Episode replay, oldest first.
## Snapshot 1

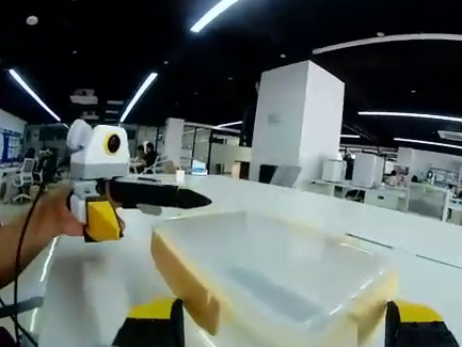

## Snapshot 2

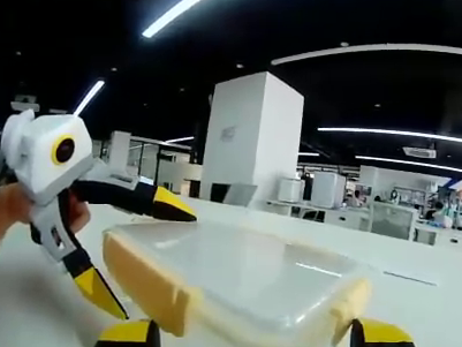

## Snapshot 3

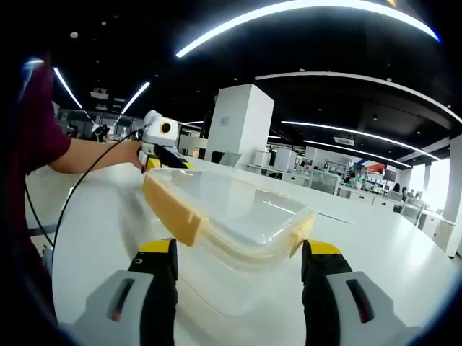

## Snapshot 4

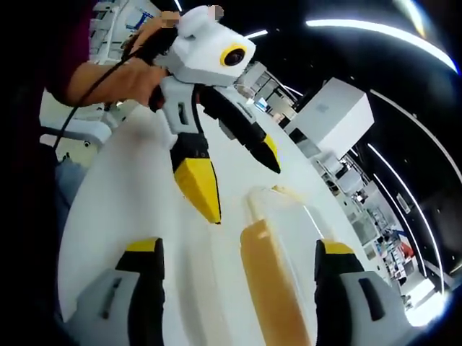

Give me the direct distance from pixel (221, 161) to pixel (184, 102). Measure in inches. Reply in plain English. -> Close to 7.3 in.
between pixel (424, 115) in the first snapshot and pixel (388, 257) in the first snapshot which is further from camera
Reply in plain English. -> Pixel (424, 115) in the first snapshot lies farther out.
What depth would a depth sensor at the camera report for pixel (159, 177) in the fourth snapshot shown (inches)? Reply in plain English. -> It's about 6.7 in away.
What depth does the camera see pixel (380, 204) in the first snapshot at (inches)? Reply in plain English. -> 80.1 in from the camera.
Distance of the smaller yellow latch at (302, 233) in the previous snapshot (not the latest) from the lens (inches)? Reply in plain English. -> Around 4.3 in.
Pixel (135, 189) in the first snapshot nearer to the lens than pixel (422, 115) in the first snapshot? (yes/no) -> yes
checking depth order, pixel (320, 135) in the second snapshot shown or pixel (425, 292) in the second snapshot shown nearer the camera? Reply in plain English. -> Should be pixel (425, 292) in the second snapshot shown.
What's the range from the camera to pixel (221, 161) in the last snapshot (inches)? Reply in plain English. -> Somewhere near 11.5 in.
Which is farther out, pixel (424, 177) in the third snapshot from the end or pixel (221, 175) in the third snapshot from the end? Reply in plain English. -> Looks like pixel (424, 177) in the third snapshot from the end.
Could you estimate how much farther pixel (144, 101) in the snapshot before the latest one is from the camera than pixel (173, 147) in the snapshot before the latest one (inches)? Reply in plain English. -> About 173.4 in.
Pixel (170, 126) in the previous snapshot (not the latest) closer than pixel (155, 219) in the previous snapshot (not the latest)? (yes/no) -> no
